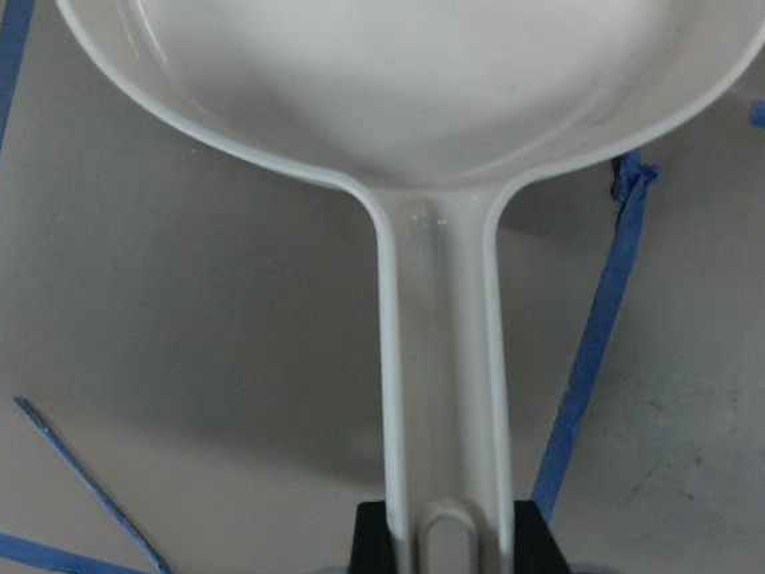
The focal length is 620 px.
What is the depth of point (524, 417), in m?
0.239
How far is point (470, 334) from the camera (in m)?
0.155
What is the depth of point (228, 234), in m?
0.232
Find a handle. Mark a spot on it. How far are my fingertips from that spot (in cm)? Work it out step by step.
Where the fingertips would meet: pixel (446, 544), depth ≈ 16.0 cm
Handle: pixel (441, 326), depth ≈ 16.0 cm
Ahead = object depth - fingertip depth = 16.0 - 16.0 = 0.0 cm
Right of the fingertips ≈ -0.1 cm
Down from the fingertips ≈ -5.7 cm
Straight-line distance = √(ahead² + right² + down²) = √(0.0² + (-0.1)² + (-5.7)²) = 5.7 cm
